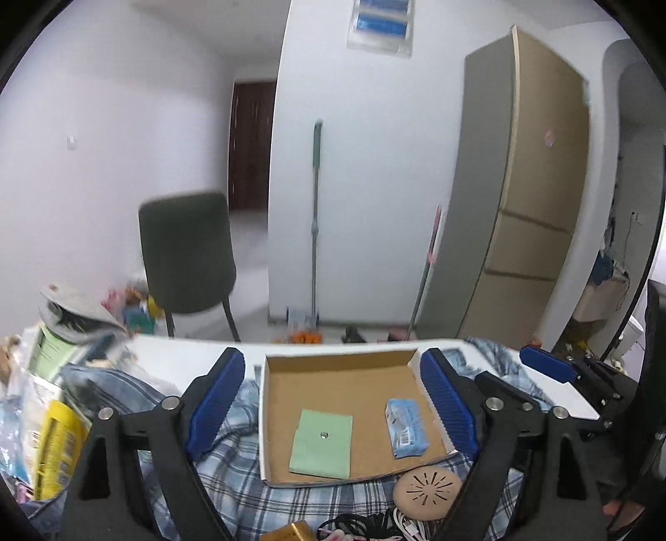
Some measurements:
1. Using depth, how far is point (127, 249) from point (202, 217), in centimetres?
141.0 cm
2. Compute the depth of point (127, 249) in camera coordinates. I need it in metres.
1.566 m
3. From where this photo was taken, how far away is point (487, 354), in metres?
0.434 m
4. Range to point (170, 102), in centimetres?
162.0 cm
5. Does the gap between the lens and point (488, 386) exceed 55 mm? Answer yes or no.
yes
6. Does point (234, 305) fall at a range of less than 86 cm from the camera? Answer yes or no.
no
